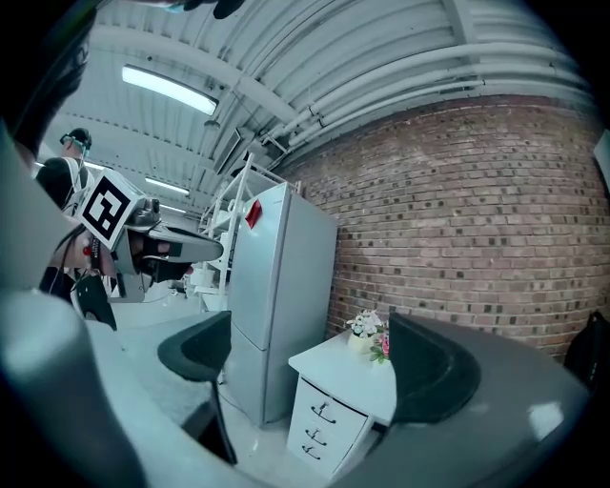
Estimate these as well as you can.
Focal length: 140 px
| the spot at column 351, row 233 distance from viewpoint (m) | 1.07 |
| the spot at column 255, row 116 distance from viewpoint (m) | 1.52 |
| the spot at column 369, row 214 distance from viewpoint (m) | 0.99 |
| the spot at column 218, row 185 distance from viewpoint (m) | 3.52 |
| the spot at column 199, row 241 distance from viewpoint (m) | 0.17 |
